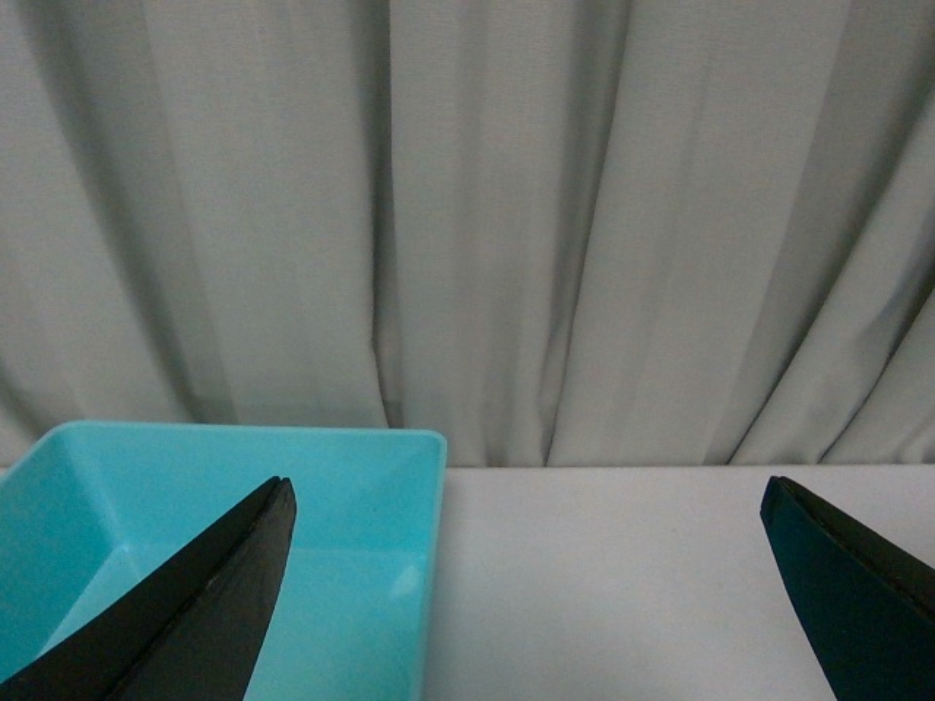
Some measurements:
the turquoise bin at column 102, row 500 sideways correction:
250 mm left
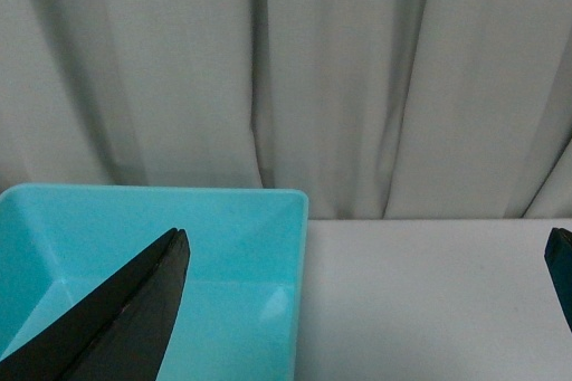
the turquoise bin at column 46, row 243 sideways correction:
247 mm left
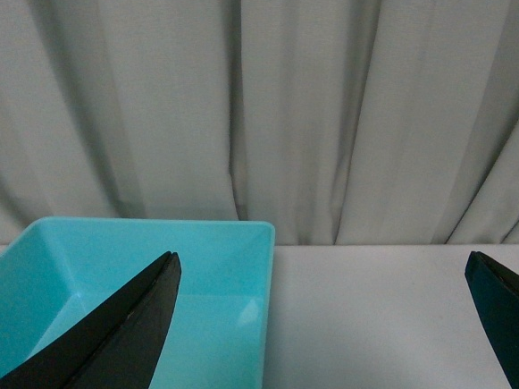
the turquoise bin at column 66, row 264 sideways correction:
247 mm left
